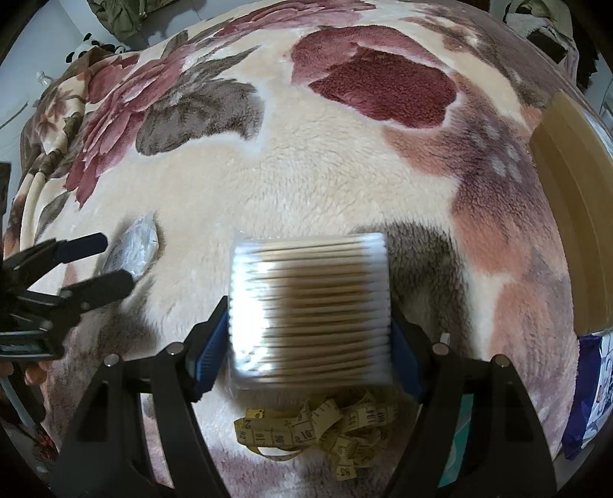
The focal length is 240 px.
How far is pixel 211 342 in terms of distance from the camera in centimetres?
7.8

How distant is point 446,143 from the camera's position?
139 millimetres

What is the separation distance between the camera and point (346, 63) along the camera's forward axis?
18.9cm

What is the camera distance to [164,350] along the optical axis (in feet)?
0.224

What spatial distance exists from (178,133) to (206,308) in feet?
0.716

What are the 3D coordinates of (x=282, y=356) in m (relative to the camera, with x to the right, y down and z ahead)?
(-0.008, 0.045, 0.087)

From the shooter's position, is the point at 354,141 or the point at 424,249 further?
the point at 354,141

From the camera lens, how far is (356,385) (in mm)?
85

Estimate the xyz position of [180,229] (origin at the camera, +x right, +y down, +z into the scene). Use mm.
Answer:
(-92, -11, 160)

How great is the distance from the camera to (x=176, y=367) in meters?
0.062

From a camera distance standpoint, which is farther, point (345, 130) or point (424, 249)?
point (345, 130)

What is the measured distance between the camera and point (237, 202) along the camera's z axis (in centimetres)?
15.4

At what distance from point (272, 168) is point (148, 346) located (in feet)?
0.511

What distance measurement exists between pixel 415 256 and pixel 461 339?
0.054 m

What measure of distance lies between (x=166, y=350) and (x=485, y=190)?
196 mm

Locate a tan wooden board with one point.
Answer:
[574,214]

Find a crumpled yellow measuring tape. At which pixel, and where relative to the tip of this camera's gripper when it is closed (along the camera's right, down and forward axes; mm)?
[318, 428], offset (6, 44, -50)

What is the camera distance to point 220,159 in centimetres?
17.5
